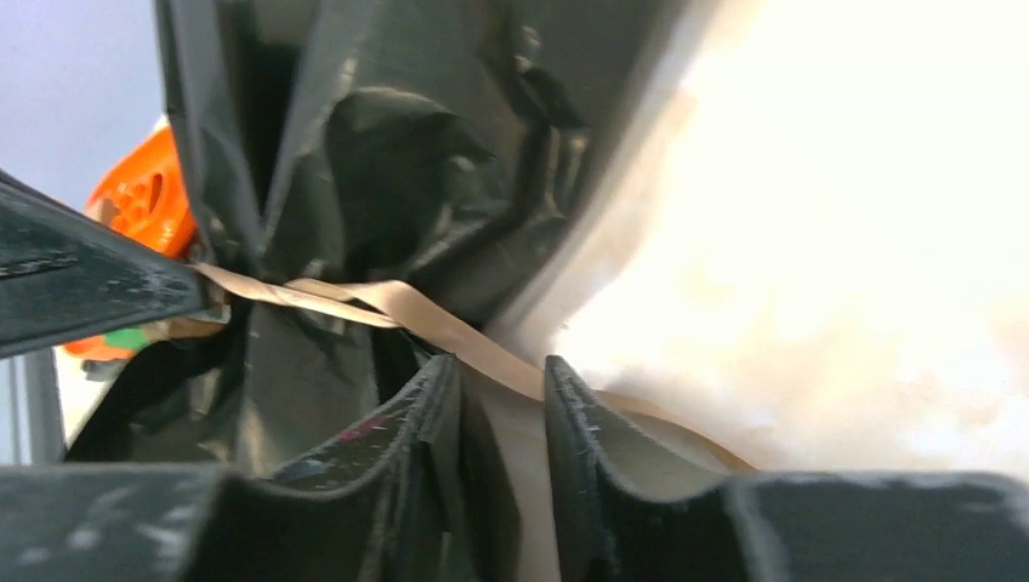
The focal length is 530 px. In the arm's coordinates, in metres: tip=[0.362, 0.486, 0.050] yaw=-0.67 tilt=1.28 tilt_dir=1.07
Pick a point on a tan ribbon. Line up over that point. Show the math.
Tan ribbon: at (413, 314)
Where the gripper would land: (522, 375)
Gap right in the image ≈ -0.019 m
Gap up in the image ≈ 0.014 m
Image right, in the arm's axes = (cos(yaw), sin(yaw)) = (cos(-0.67), sin(-0.67)) = (0.784, -0.621)
Image up, in the arm's axes = (-sin(yaw), cos(yaw)) = (0.621, 0.784)
Move = gap right * image right + gap up * image up = -0.019 * (0.784, -0.621) + 0.014 * (0.621, 0.784) = (-0.006, 0.023) m
Goal = tip + move = (0.362, 0.486) + (-0.006, 0.023) = (0.356, 0.509) m
Length of the move = sqrt((-0.006)^2 + 0.023^2) = 0.024 m
Lined up before the move (within 0.02 m)? 0.024 >= 0.02, so no
